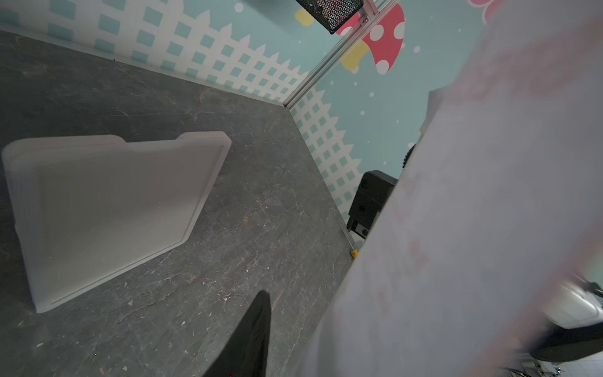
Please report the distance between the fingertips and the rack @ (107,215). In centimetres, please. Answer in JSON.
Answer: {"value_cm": 23.0}
